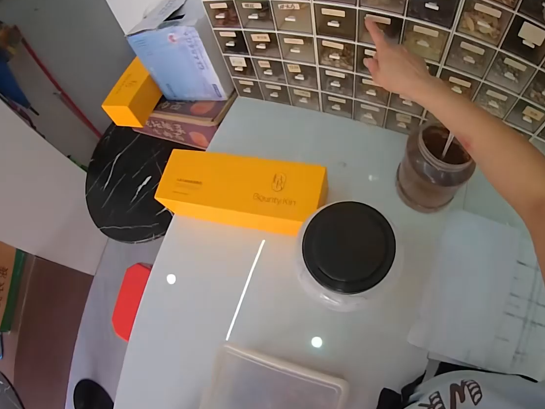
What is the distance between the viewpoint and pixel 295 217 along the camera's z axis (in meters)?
0.52

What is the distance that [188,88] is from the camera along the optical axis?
0.74 m

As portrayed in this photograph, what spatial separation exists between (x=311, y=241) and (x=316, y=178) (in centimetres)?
17.8

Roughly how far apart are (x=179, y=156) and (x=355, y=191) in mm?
375

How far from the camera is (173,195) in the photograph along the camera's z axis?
0.58 metres

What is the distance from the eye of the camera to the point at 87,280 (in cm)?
164.7

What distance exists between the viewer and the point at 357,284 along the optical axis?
1.163ft

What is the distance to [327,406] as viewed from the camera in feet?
1.37

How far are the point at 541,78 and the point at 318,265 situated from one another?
543 mm

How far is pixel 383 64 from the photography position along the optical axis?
1.202ft

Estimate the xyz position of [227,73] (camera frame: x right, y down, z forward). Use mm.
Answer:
(-119, -318, 688)

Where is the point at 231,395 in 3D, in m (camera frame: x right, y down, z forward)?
(-0.079, 0.301, 0.411)

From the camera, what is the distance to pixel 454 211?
0.55 m

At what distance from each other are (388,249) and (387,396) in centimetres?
24.7

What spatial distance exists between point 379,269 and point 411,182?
0.753 ft

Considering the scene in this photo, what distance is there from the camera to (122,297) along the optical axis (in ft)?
3.14

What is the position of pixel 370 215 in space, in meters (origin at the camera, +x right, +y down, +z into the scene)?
(0.129, 0.014, 0.382)

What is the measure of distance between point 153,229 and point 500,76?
2.926 ft
